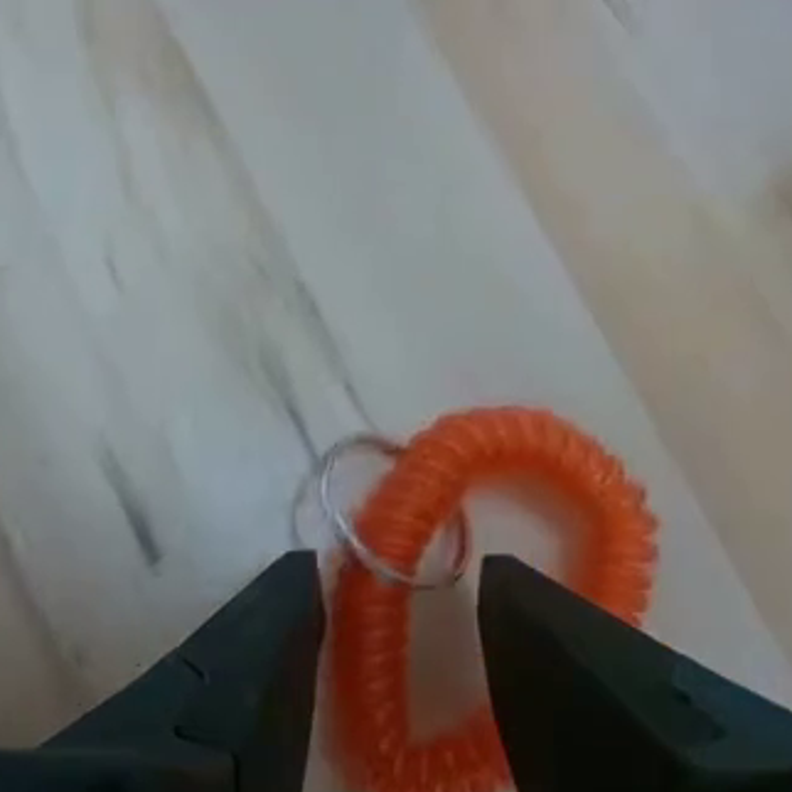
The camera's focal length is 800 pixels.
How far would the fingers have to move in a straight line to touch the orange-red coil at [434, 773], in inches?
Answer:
1.0
